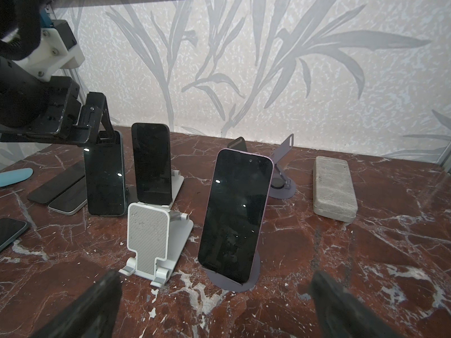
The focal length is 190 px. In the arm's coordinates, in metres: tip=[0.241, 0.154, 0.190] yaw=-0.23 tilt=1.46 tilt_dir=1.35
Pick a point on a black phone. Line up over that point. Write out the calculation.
Black phone: at (151, 163)
Where the gripper would land: below the picture
Error right in the picture ≈ -0.128 m
Error up in the picture ≈ 0.252 m
Picture right, in the arm's axes = (cos(yaw), sin(yaw)) = (cos(-0.23), sin(-0.23)) = (0.974, -0.228)
Picture up, in the arm's axes = (-sin(yaw), cos(yaw)) = (0.228, 0.974)
Move = error right × picture right + error up × picture up = -0.128 × (0.974, -0.228) + 0.252 × (0.228, 0.974) = (-0.067, 0.275) m
New position = tip + move = (0.241, 0.154) + (-0.067, 0.275) = (0.174, 0.429) m
Length of the move = √((-0.067)² + 0.275²) = 0.283 m
Already lined up (within 0.02 m)? 0.283 ≥ 0.02, so no
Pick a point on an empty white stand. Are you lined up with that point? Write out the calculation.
Empty white stand: at (148, 239)
Where the gripper would land: below the picture
Error right in the picture ≈ -0.101 m
Error up in the picture ≈ 0.117 m
Picture right, in the arm's axes = (cos(yaw), sin(yaw)) = (cos(-0.23), sin(-0.23)) = (0.974, -0.228)
Picture up, in the arm's axes = (-sin(yaw), cos(yaw)) = (0.228, 0.974)
Move = error right × picture right + error up × picture up = -0.101 × (0.974, -0.228) + 0.117 × (0.228, 0.974) = (-0.072, 0.137) m
New position = tip + move = (0.241, 0.154) + (-0.072, 0.137) = (0.169, 0.291) m
Length of the move = √((-0.072)² + 0.137²) = 0.155 m
Lined up (within 0.02 m)? 0.155 ≥ 0.02, so no
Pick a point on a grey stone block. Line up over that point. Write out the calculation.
Grey stone block: at (333, 187)
Where the gripper would land: below the picture
Error right in the picture ≈ 0.217 m
Error up in the picture ≈ 0.244 m
Picture right, in the arm's axes = (cos(yaw), sin(yaw)) = (cos(-0.23), sin(-0.23)) = (0.974, -0.228)
Picture up, in the arm's axes = (-sin(yaw), cos(yaw)) = (0.228, 0.974)
Move = error right × picture right + error up × picture up = 0.217 × (0.974, -0.228) + 0.244 × (0.228, 0.974) = (0.267, 0.188) m
New position = tip + move = (0.241, 0.154) + (0.267, 0.188) = (0.508, 0.342) m
Length of the move = √(0.267² + 0.188²) = 0.327 m
Already lined up (within 0.02 m)? 0.327 ≥ 0.02, so no
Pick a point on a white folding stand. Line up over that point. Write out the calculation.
White folding stand: at (178, 184)
Where the gripper would land: below the picture
Error right in the picture ≈ -0.098 m
Error up in the picture ≈ 0.293 m
Picture right, in the arm's axes = (cos(yaw), sin(yaw)) = (cos(-0.23), sin(-0.23)) = (0.974, -0.228)
Picture up, in the arm's axes = (-sin(yaw), cos(yaw)) = (0.228, 0.974)
Move = error right × picture right + error up × picture up = -0.098 × (0.974, -0.228) + 0.293 × (0.228, 0.974) = (-0.029, 0.308) m
New position = tip + move = (0.241, 0.154) + (-0.029, 0.308) = (0.212, 0.462) m
Length of the move = √((-0.029)² + 0.308²) = 0.309 m
Already lined up (within 0.02 m)? 0.309 ≥ 0.02, so no
